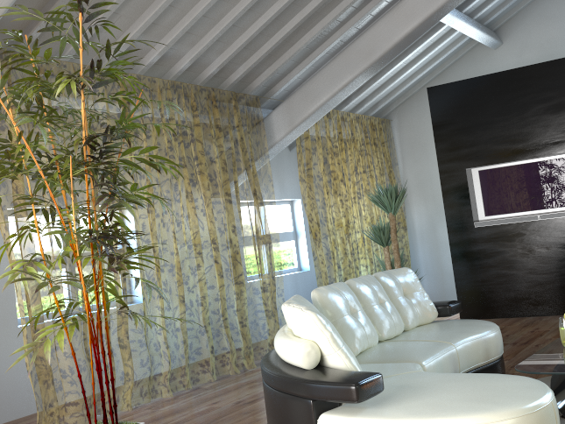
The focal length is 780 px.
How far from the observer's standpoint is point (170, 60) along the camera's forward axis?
6563mm

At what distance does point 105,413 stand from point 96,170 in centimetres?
123

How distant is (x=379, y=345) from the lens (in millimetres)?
4739

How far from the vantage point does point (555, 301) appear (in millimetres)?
8201

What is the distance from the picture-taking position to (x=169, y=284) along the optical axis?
34.0 feet

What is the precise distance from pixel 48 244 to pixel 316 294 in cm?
581

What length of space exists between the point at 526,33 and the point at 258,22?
457cm

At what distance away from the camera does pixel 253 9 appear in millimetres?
6534

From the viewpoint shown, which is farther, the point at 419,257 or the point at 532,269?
the point at 419,257

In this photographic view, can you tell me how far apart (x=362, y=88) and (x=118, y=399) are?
4724 millimetres

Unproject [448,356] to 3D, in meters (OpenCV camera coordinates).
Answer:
(0.96, 0.83, 4.60)

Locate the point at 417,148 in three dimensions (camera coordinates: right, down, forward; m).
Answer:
(1.82, -0.86, 10.63)

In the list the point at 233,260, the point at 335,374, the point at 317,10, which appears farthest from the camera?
the point at 233,260

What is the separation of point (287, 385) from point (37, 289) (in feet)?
3.93

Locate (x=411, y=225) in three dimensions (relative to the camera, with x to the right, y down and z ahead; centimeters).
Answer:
(174, 18, 1072)

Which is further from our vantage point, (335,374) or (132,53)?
(132,53)

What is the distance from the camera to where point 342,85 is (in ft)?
24.8

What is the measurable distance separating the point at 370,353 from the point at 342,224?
15.0 meters

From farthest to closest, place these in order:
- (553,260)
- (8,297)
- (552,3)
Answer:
(552,3), (553,260), (8,297)

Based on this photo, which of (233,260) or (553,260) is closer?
(553,260)

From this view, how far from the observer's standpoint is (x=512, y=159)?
8.36 m

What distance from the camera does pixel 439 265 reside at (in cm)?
1054

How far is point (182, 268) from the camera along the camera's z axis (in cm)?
1053
